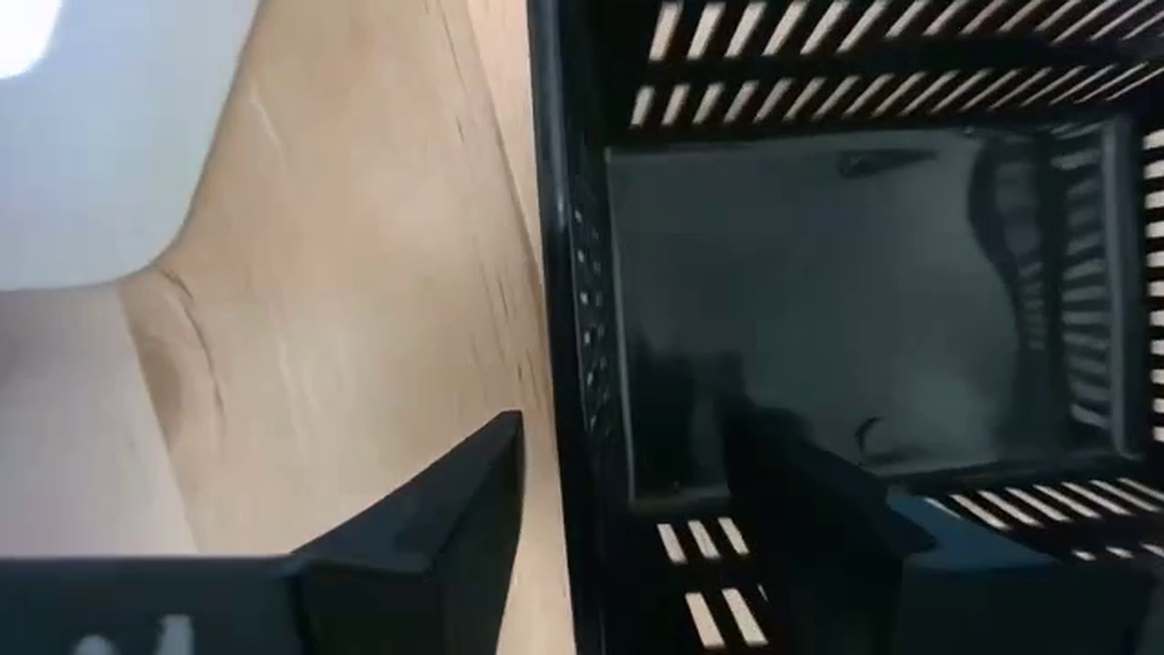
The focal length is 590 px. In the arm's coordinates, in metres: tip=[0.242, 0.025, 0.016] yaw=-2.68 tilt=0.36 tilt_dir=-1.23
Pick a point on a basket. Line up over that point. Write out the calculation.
Basket: at (819, 273)
Where the gripper would land: (620, 414)
Error right in the picture ~ 0.047 m
Error up in the picture ~ 0.032 m
Picture right, in the arm's axes = (cos(yaw), sin(yaw)) = (cos(-2.68), sin(-2.68)) = (-0.895, -0.445)
Picture up, in the arm's axes = (-sin(yaw), cos(yaw)) = (0.445, -0.895)
Move = error right * picture right + error up * picture up = 0.047 * (-0.895, -0.445) + 0.032 * (0.445, -0.895) = (-0.028, -0.050) m
Target = tip + move = (0.242, 0.025) + (-0.028, -0.050) = (0.214, -0.025) m
Length of the move = sqrt((-0.028)**2 + (-0.050)**2) = 0.057 m
Lined up already (within 0.02 m)? 0.057 >= 0.02, so no
